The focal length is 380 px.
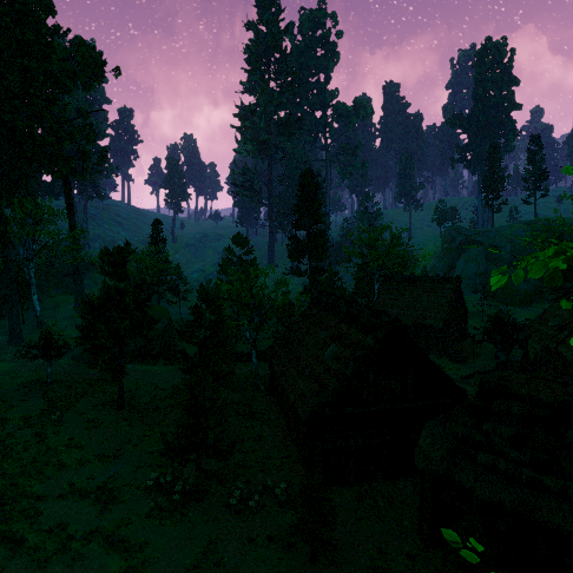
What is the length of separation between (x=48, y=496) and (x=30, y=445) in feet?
15.2

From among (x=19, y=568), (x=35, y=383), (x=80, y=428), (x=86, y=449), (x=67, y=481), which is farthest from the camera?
(x=35, y=383)

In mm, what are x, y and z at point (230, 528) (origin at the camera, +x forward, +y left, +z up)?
(16006, 2402, -10292)

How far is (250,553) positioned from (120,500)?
6.85 m

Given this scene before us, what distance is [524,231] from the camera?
233 ft

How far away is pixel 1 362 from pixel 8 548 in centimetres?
2756

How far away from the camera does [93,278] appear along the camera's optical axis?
70.1 metres

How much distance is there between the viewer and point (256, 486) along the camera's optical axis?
61.6 ft

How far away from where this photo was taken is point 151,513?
16.8m

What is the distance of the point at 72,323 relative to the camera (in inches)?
2023

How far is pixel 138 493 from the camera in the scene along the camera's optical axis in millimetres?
17944

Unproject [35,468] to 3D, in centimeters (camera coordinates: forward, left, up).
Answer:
(1974, 1338, -972)

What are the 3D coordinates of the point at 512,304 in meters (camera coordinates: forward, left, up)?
(59.15, -34.58, -2.83)

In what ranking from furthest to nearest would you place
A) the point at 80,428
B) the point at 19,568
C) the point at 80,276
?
the point at 80,276, the point at 80,428, the point at 19,568

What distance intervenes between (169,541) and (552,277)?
54.8 feet

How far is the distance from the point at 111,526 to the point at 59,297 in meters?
57.8

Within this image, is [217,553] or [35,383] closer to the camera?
[217,553]

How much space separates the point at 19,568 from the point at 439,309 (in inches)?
1503

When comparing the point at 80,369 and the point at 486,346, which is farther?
the point at 486,346

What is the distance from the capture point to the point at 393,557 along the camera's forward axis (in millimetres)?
14552

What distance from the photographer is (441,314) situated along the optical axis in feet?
131

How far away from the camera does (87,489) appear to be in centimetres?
1819

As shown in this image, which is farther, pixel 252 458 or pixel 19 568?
pixel 252 458
